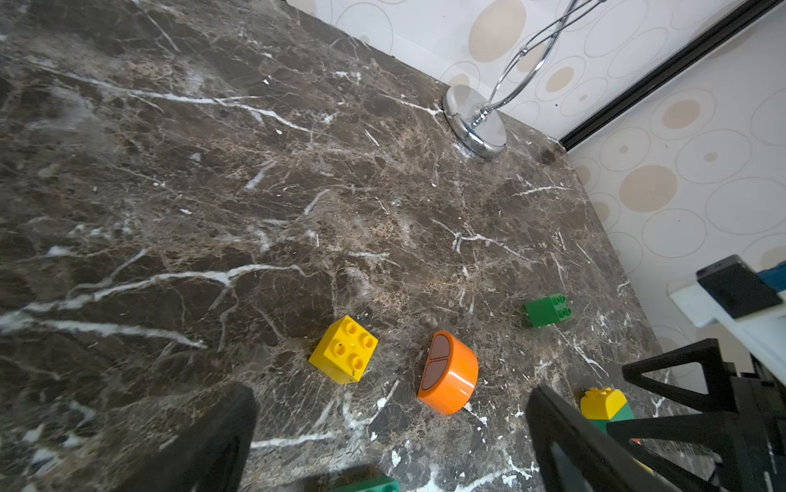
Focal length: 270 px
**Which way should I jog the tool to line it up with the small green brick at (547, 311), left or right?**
right

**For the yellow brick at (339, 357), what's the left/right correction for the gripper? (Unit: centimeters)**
left: 3.4 centimeters

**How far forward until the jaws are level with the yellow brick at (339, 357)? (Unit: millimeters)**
73 millimeters

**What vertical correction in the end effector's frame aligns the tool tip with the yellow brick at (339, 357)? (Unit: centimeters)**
down: 5.9 centimeters

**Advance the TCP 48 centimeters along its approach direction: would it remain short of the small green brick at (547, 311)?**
no

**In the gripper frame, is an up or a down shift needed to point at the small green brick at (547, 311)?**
down

